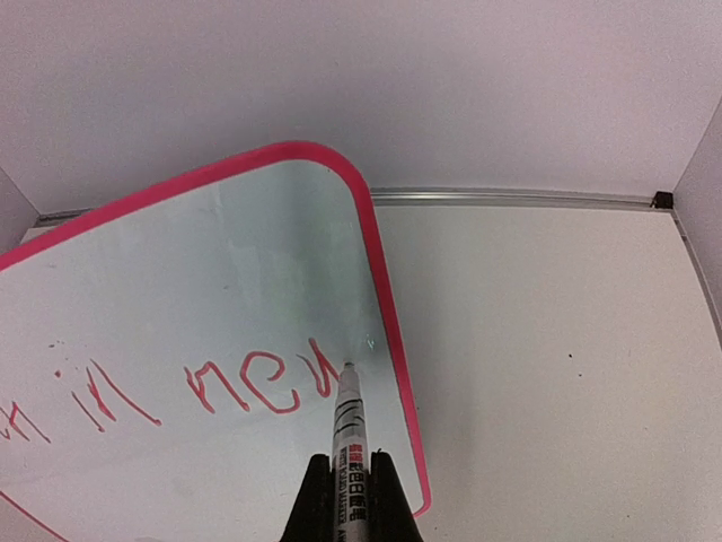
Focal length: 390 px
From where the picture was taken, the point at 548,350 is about 13.4 in away.
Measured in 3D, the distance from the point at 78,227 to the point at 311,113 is 14.2 in.
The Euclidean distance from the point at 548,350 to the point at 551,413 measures 2.5 in.
